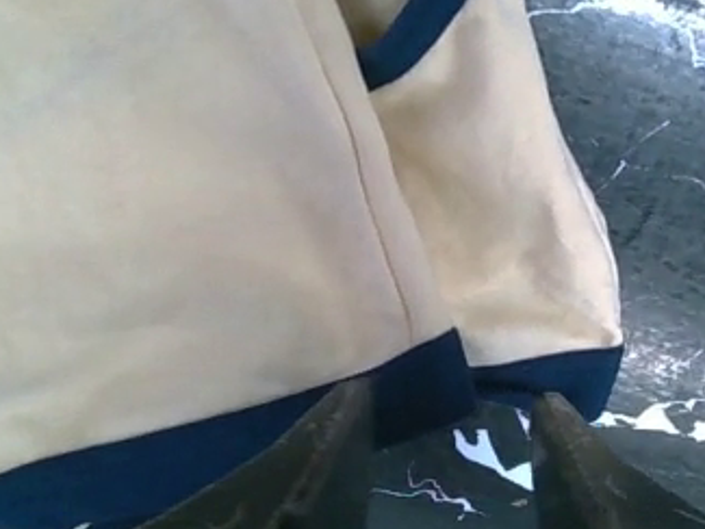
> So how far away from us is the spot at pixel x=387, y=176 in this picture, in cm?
Roughly 15.0cm
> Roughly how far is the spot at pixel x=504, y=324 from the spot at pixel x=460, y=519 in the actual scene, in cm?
Roughly 5.6cm
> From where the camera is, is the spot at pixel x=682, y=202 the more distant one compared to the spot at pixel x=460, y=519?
No
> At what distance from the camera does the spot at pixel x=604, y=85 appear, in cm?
Roughly 16.2cm
